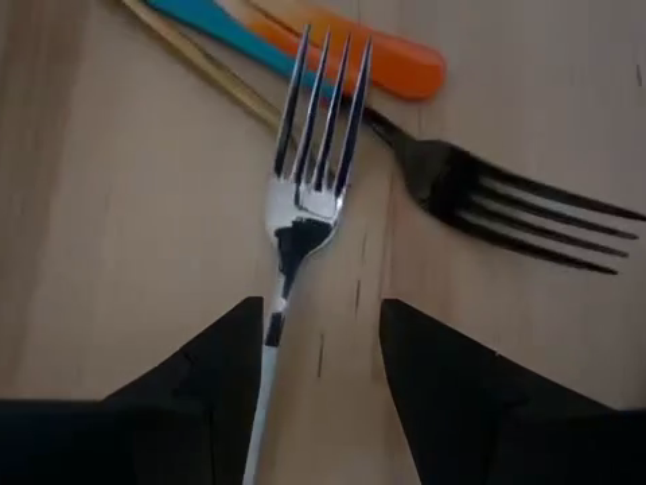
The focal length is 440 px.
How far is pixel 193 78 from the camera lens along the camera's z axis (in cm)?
14.5

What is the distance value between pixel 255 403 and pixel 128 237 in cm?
7.3

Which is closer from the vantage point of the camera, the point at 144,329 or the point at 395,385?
the point at 395,385

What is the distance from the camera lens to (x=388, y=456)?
131 mm

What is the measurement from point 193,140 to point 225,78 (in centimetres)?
2.4

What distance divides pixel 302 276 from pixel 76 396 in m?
0.08

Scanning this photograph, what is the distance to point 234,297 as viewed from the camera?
5.28 inches

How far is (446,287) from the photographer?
0.465 ft

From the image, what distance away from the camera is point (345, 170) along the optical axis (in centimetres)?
14.2

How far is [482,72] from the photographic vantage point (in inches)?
6.14

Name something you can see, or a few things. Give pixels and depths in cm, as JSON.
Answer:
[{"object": "dark fork", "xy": [516, 202], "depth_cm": 14.8}, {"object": "teal handle", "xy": [209, 31], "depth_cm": 14.4}, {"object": "orange-handled fork", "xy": [405, 73], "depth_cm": 15.0}]

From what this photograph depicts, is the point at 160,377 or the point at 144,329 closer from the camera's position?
the point at 160,377

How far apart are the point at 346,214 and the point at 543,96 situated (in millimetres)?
82

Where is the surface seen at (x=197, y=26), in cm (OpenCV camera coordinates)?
(-4.3, -7.3, 14.5)

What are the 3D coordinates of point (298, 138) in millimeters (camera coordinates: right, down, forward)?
(-9, -34, 144)

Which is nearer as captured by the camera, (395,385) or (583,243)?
(395,385)

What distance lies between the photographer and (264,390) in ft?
0.42

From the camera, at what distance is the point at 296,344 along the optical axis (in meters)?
0.13
